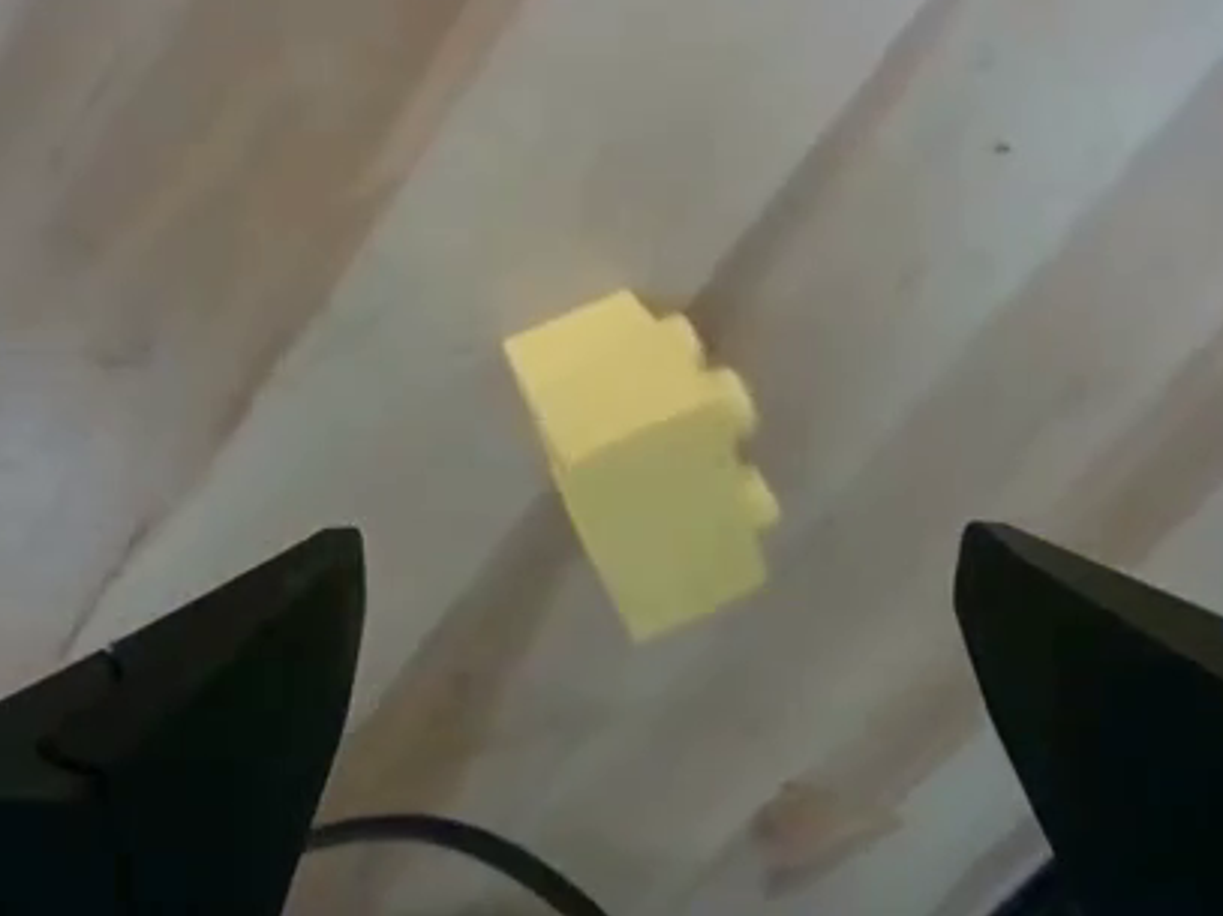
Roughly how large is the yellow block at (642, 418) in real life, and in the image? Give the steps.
Real span ≈ 4.3 cm
Endpoints: (592, 300), (722, 604)
Span in pixels = √((722 - 592)² + (604 - 300)²) = 331 px
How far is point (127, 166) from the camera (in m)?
0.11
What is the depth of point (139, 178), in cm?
11.1
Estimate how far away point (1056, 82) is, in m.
0.14
